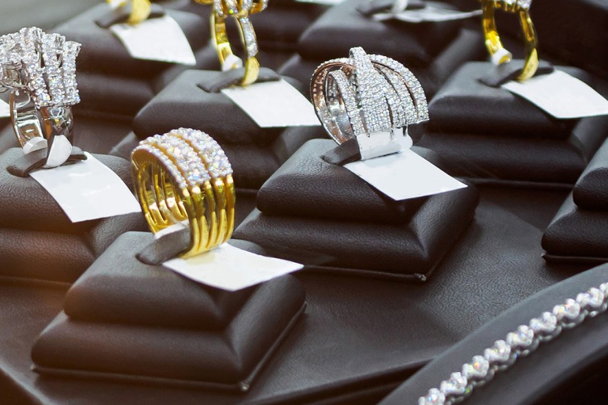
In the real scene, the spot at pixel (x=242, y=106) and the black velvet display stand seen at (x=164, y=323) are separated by 8 centimetres, point to point.
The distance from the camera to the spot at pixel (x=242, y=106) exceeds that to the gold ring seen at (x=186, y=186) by 7 centimetres.
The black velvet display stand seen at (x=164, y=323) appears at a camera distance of 47 centimetres.
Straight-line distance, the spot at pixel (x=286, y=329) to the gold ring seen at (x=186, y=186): 3 centimetres.
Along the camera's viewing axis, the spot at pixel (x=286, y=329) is 48 centimetres out.
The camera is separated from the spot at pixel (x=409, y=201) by 50 centimetres.
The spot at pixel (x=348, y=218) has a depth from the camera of 50 centimetres.
